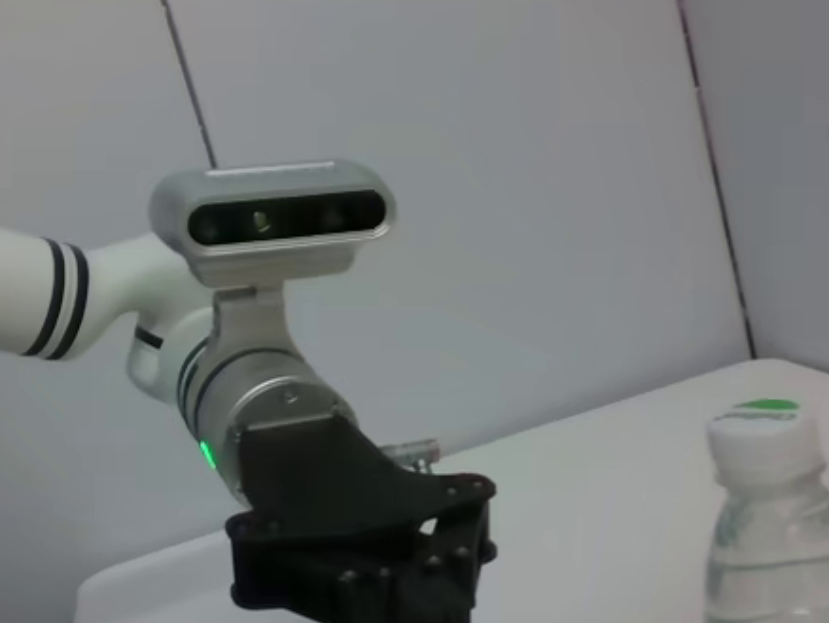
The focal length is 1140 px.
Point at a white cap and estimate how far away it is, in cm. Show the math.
Location: (765, 444)
Opposite edges: (755, 402), (775, 485)
Size in the image = √((775 − 755)² + (485 − 402)²) = 85 px
Real size ≈ 2.7 cm
Depth = focal length × real size / size in the image = 1140 × 2.7 / 85 = 36.2 cm
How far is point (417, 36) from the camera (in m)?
0.895
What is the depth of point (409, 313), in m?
0.932
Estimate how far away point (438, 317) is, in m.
0.938
